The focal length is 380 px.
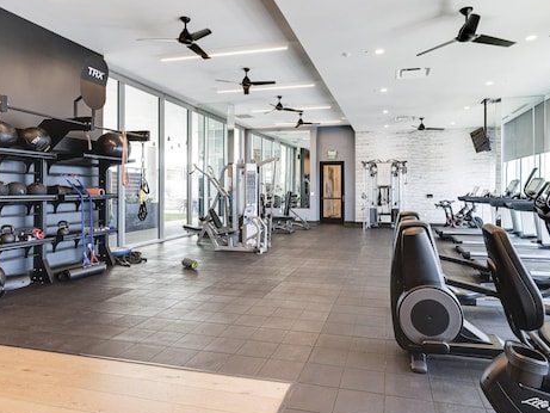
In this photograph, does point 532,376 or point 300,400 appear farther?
point 300,400

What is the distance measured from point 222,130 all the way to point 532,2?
8.94m

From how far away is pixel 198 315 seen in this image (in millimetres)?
3897

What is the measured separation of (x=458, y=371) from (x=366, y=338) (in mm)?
800

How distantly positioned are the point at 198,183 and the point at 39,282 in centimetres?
554

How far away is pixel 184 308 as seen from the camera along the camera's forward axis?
163 inches

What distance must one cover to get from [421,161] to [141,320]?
1084 cm

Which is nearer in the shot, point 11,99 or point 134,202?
point 11,99

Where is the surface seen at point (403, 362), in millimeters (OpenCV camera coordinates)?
(958, 1146, 2772)

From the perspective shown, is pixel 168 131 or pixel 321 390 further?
pixel 168 131

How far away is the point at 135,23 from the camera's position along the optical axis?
17.2 ft

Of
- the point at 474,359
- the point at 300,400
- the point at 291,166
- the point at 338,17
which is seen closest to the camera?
the point at 300,400

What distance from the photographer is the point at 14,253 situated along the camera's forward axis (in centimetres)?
533

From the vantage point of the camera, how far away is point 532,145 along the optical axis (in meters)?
8.86

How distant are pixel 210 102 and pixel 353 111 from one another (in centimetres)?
380

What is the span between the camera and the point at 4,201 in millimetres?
4733

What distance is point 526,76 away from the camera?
21.2 feet

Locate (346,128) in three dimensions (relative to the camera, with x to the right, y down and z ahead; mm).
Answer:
(2580, -2807, 13140)

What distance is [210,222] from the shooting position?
8.20 meters

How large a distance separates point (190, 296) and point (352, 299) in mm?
1912

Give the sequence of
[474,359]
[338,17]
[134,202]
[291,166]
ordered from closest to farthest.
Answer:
1. [474,359]
2. [338,17]
3. [134,202]
4. [291,166]

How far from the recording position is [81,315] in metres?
3.97

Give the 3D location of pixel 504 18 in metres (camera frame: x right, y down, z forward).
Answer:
(2.77, -2.27, 4.24)
